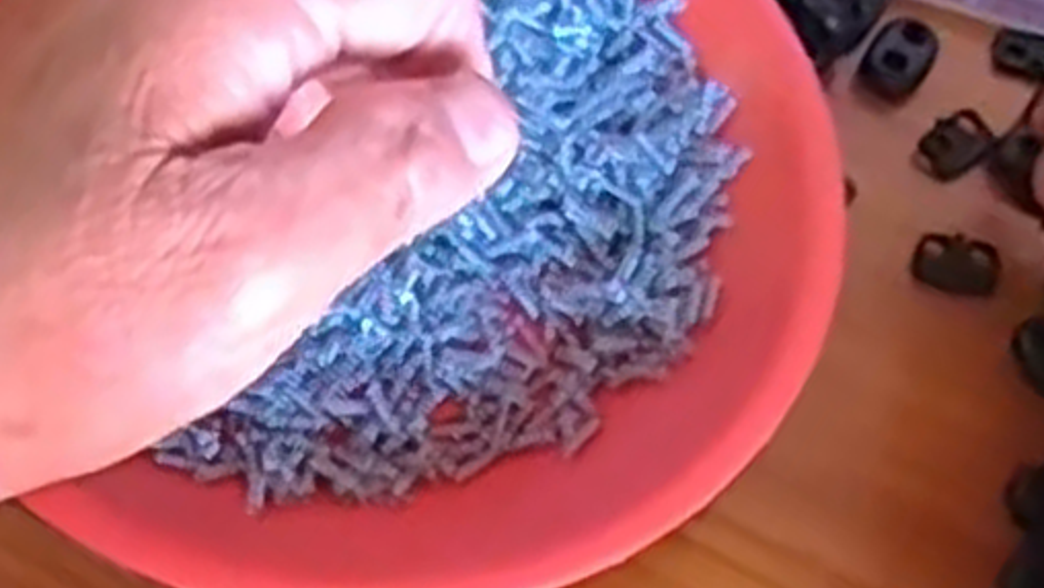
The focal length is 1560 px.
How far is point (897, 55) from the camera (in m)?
0.365
